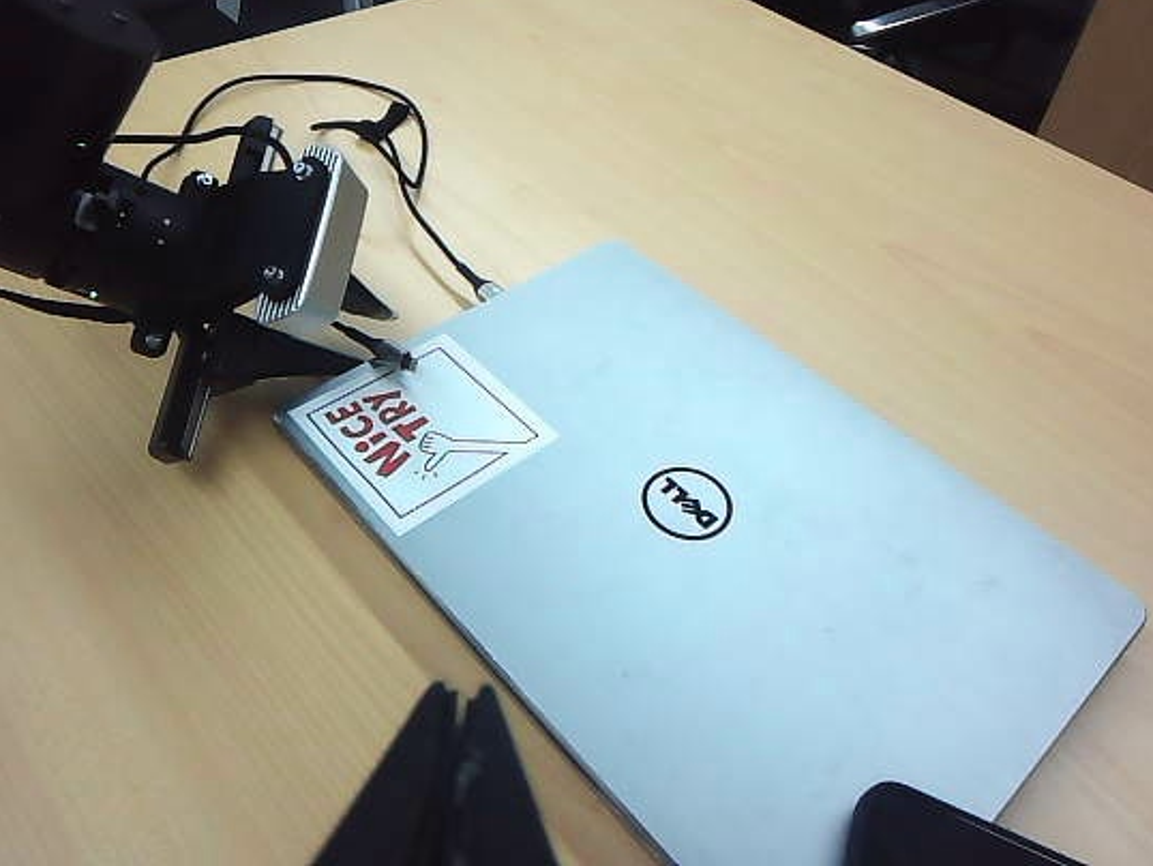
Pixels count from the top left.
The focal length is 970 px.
will need to grip the round Dell logo, how wide is it
Answer: 4.0 centimetres
I'd like to know the width of the white sticker.
Answer: 9.0 centimetres
Give me the depth of the phone.
Answer: 32.2 centimetres
depth of the round Dell logo
Answer: 43.2 centimetres
